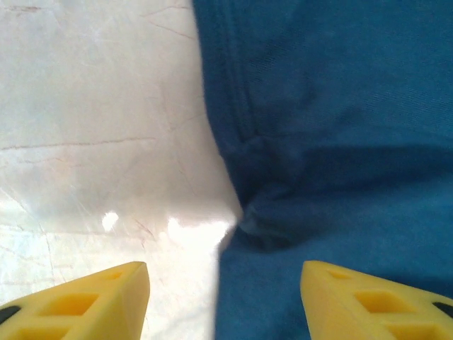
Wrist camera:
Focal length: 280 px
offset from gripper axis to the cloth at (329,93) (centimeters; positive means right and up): [4.1, 5.2]
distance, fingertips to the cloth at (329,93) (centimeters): 7.8
